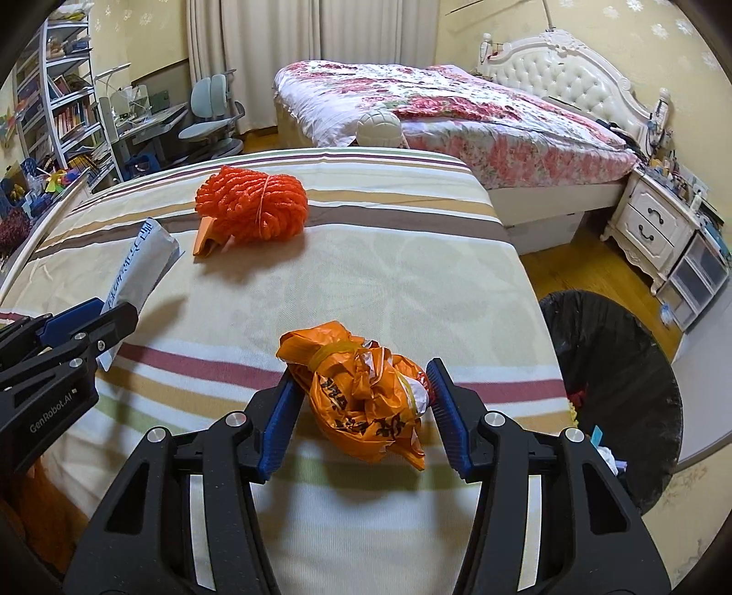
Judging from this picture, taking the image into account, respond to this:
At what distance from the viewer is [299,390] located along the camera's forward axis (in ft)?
0.34

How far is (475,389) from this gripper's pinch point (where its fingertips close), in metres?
0.06

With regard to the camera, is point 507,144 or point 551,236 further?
point 551,236

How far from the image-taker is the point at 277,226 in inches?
6.96

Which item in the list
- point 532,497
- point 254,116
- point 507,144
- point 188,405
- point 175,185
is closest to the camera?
point 532,497

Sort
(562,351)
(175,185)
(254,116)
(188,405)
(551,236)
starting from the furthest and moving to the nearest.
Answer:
1. (254,116)
2. (551,236)
3. (175,185)
4. (562,351)
5. (188,405)

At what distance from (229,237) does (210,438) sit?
17.5cm

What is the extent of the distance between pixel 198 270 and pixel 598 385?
46.3cm

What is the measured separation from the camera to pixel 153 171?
1.34 meters

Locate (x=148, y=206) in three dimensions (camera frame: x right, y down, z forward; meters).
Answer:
(-0.275, -0.112, 0.264)

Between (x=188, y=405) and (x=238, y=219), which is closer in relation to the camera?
(x=188, y=405)

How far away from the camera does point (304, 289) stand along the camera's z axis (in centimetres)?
17.0

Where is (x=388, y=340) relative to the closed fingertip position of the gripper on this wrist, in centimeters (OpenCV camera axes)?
(1.0, -1.3, 1.8)

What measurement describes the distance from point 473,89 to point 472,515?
162.5cm

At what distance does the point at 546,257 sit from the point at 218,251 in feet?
4.54

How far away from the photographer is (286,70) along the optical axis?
4.271 ft

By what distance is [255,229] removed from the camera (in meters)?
0.18

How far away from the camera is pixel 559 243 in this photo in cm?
120.7

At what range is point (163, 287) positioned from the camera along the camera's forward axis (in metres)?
0.17

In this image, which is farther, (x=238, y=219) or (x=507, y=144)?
(x=507, y=144)

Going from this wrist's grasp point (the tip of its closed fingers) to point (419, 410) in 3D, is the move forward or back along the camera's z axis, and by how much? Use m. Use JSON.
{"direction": "back", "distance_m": 0.042}

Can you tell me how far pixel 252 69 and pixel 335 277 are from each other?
2783mm

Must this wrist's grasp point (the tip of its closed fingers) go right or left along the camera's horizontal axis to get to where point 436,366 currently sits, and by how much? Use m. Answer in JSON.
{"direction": "right", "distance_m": 0.027}

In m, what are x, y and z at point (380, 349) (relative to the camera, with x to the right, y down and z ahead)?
(0.005, 0.019, 0.095)

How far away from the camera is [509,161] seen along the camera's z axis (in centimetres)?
67.5

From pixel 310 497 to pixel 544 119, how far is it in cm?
115.3

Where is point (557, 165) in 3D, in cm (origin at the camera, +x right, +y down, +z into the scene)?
(67.1, -45.6, 75.1)
